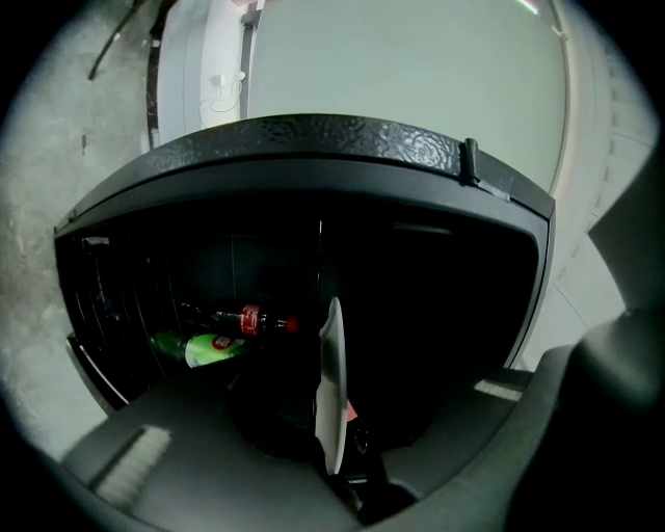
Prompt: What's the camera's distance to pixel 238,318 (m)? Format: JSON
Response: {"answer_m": 0.218}

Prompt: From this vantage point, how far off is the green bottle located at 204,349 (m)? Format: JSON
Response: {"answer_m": 0.161}

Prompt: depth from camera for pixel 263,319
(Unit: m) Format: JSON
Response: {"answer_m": 0.223}

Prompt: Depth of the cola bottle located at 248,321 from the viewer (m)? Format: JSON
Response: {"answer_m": 0.213}

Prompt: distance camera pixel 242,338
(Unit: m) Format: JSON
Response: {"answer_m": 0.202}

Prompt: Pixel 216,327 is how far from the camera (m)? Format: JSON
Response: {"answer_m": 0.204}

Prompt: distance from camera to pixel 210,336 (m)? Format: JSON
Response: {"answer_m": 0.182}

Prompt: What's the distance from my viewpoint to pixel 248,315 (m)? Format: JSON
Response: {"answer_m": 0.217}

